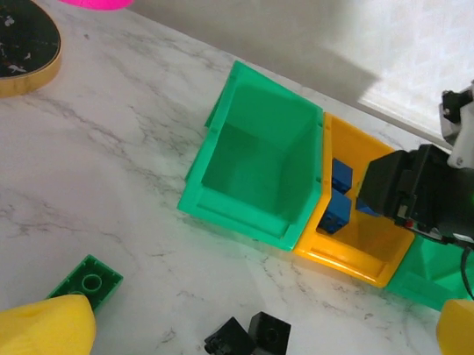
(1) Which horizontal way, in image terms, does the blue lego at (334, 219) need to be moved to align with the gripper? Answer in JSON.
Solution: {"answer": "left"}
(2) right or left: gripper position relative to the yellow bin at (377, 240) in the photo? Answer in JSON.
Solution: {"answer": "left"}
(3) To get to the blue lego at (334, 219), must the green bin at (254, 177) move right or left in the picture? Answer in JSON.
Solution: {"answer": "right"}
